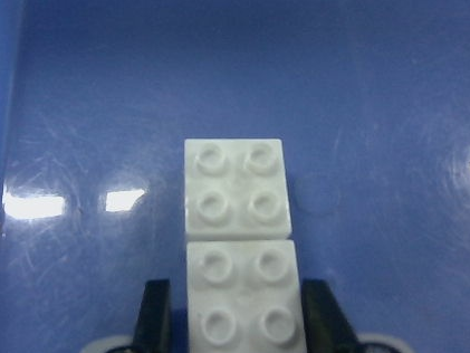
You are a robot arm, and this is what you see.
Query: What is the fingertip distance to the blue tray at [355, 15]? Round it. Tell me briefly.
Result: About 5 inches.
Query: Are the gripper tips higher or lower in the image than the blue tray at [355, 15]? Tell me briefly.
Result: The gripper tips are lower in the image.
